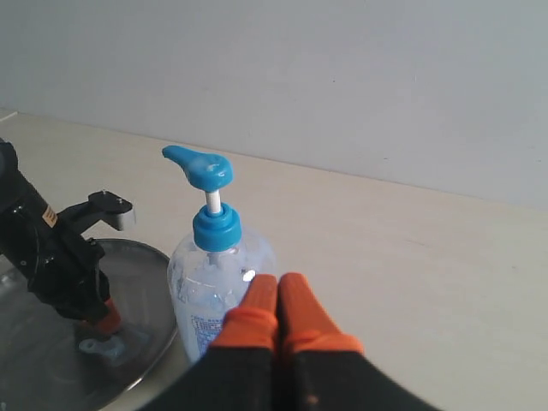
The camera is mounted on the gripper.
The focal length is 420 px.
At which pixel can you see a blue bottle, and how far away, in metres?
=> 215,274, 0.307 m
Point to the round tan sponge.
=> No round tan sponge in this image
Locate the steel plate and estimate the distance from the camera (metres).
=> 34,360, 0.458 m
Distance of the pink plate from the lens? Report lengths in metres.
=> No pink plate visible
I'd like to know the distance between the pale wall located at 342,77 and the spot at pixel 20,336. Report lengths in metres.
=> 0.545 m
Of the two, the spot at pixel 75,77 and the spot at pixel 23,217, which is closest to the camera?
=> The spot at pixel 23,217
